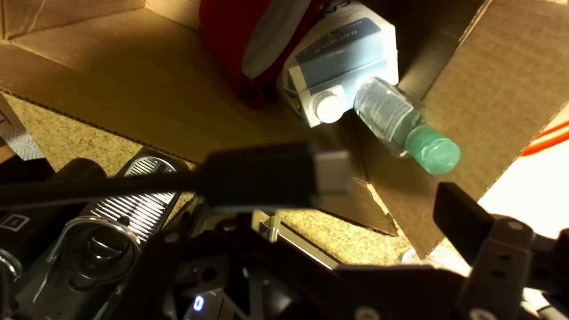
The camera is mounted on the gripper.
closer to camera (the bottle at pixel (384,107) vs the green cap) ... the green cap
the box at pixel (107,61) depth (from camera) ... 264 millimetres
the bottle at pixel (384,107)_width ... 32 millimetres
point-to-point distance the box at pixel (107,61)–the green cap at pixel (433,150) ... 253 millimetres
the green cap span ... 34 millimetres
